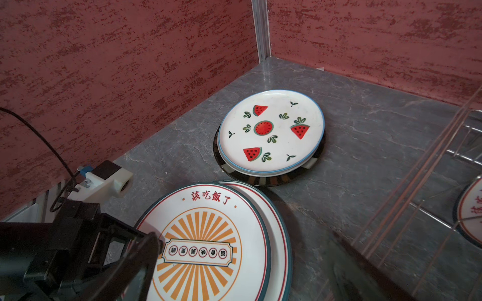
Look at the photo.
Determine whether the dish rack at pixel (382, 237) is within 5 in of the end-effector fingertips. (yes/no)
No.

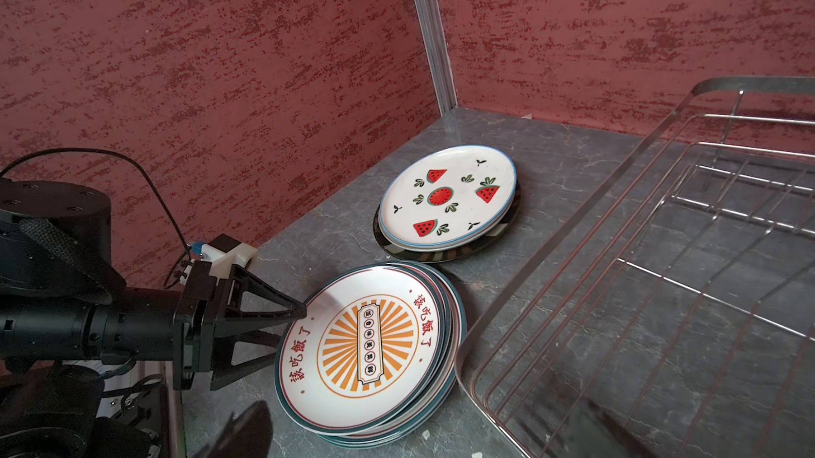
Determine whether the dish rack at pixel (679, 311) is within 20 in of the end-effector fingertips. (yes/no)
Yes.

